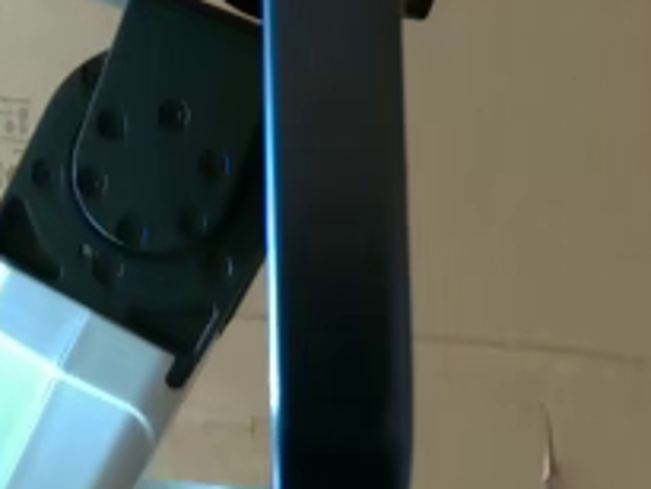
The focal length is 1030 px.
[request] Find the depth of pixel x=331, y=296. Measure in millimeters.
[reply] About 72 mm.
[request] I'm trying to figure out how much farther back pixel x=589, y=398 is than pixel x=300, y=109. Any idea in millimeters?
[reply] About 731 mm.
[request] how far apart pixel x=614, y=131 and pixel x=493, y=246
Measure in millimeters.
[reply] About 121 mm.
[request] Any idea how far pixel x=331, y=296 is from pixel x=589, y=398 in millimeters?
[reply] About 772 mm.
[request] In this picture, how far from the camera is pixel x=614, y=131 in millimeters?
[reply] About 756 mm.
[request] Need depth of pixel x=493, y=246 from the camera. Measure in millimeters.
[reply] About 787 mm.
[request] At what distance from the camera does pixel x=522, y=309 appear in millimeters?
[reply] About 797 mm.
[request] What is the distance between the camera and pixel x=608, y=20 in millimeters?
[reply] About 741 mm.
